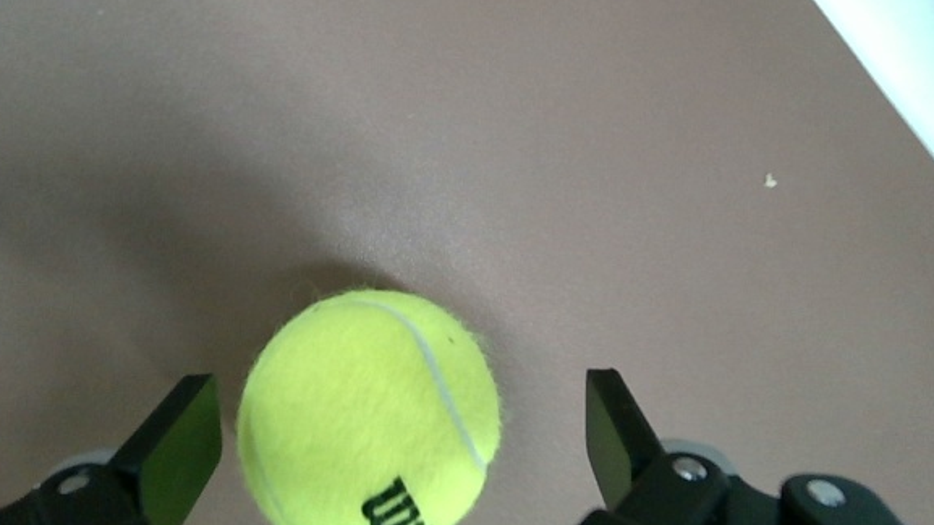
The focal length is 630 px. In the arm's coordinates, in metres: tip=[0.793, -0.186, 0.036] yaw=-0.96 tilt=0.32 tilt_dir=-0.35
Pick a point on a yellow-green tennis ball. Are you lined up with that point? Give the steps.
Yellow-green tennis ball: at (369, 422)
Spot straight below the gripper: (404, 407)
Offset right in the picture ≈ -0.013 m
Offset up in the picture ≈ 0.007 m (measured parallel to the ground, though from here the point appears below the landing spot)
Picture right, in the arm's axes = (cos(yaw), sin(yaw)) = (cos(-0.96), sin(-0.96)) = (0.574, -0.819)
Picture up, in the arm's axes = (-sin(yaw), cos(yaw)) = (0.819, 0.574)
Move = offset right · picture right + offset up · picture up = -0.013 · (0.574, -0.819) + 0.007 · (0.819, 0.574) = (-0.002, 0.015) m
New position = tip + move = (0.793, -0.186) + (-0.002, 0.015) = (0.791, -0.171) m
Distance to move = √((-0.002)² + 0.015²) = 0.015 m
Lined up (within 0.02 m)? 0.015 < 0.02, so yes
